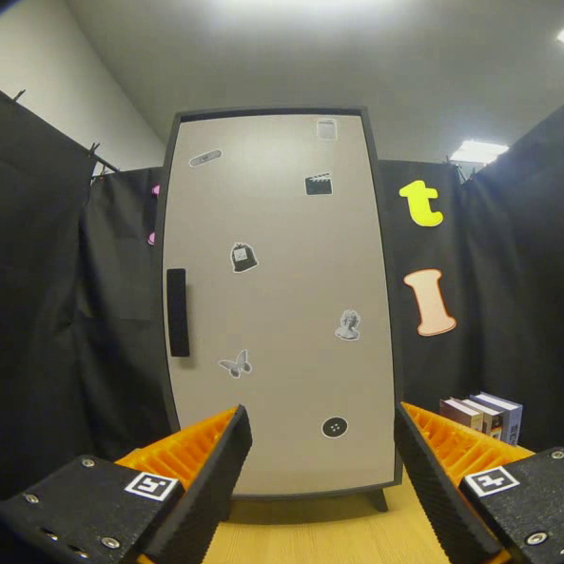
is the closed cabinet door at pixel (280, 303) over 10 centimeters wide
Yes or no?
Yes
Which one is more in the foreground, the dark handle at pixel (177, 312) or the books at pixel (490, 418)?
Going with the dark handle.
